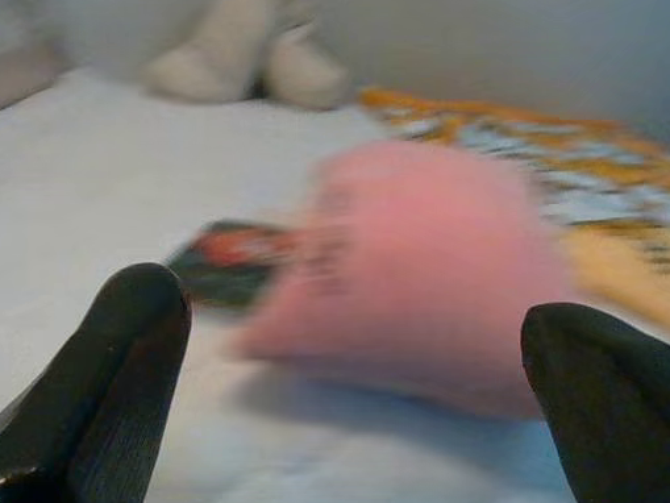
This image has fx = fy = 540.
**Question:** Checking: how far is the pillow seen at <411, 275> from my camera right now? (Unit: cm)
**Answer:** 35.3 cm.

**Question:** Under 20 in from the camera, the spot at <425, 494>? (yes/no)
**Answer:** Yes.

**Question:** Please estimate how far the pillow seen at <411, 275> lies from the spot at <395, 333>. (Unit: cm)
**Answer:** 4.2 cm.

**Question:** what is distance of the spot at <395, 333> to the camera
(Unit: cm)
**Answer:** 33.4 cm.

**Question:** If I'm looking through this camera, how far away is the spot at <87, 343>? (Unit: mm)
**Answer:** 71 mm.

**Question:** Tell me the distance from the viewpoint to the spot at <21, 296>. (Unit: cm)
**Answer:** 44.5 cm.

